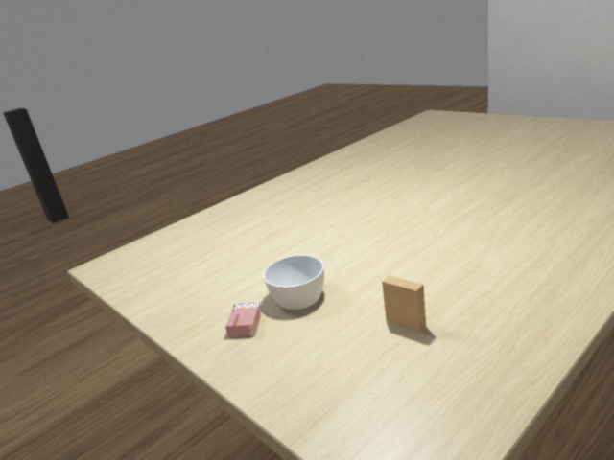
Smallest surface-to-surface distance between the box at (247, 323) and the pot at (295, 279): 2.1cm
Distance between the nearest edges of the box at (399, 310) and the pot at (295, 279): 11.7cm
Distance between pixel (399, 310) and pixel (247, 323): 23.0cm
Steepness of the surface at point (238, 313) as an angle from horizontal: 0°
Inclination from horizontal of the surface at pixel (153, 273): 0°
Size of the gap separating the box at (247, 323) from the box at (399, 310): 19.9cm
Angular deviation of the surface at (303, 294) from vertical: 11°
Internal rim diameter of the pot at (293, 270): 9.7cm
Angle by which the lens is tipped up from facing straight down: 65°
